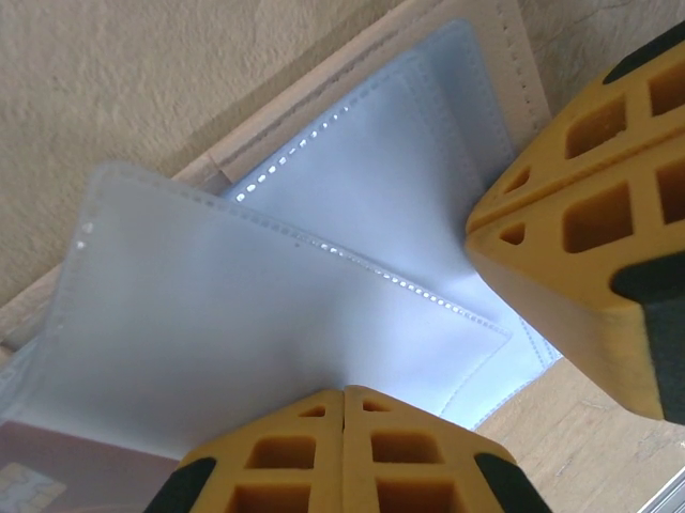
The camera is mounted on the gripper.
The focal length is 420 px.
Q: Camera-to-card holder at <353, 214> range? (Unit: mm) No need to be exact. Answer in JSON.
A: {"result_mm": 77}
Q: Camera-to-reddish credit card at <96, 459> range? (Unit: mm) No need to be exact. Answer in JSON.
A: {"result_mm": 74}
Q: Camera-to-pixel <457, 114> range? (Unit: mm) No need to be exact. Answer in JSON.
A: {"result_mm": 77}
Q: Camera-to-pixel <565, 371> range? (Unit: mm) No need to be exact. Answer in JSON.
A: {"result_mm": 136}
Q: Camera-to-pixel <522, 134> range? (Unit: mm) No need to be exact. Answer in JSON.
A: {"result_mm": 84}
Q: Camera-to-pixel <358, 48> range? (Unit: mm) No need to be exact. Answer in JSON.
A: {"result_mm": 71}
